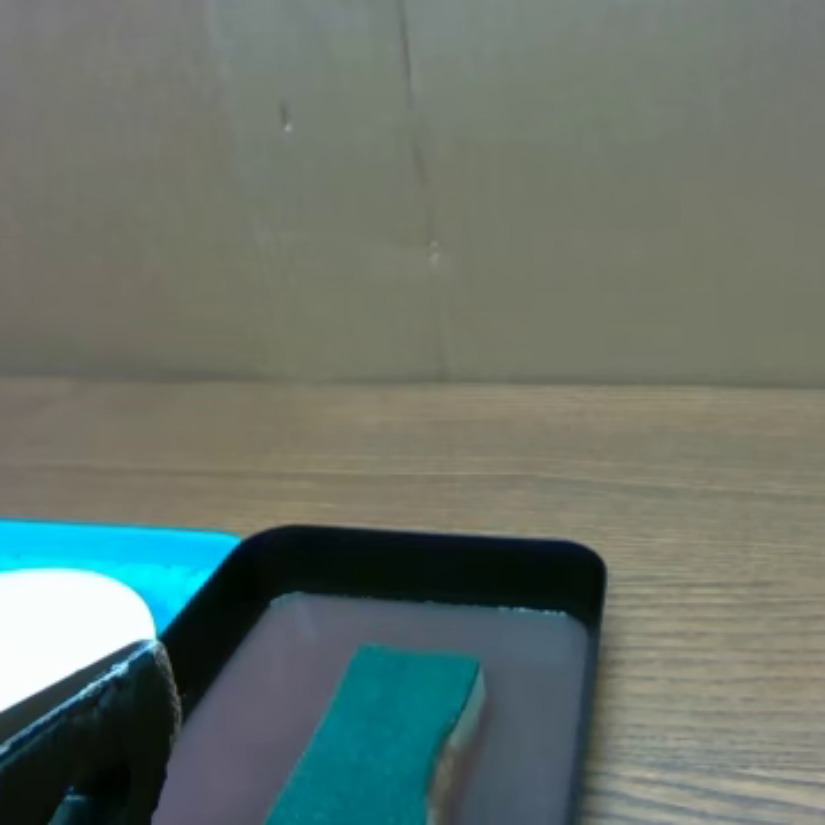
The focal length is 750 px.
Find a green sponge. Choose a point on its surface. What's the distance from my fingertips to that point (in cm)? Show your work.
Where the fingertips would meet: pixel (525, 682), depth ~ 9.5 cm
Green sponge: pixel (374, 771), depth ~ 25.9 cm
Forward = object depth - fingertip depth = 25.9 - 9.5 = 16.4 cm
Right of the fingertips ~ -5.3 cm
Down from the fingertips ~ 9.2 cm
Straight-line distance = sqrt(forward**2 + right**2 + down**2) = sqrt(16.4**2 + (-5.3)**2 + 9.2**2) = 19.5 cm
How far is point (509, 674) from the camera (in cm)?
33.6
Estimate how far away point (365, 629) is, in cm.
36.9
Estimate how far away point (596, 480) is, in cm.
49.4
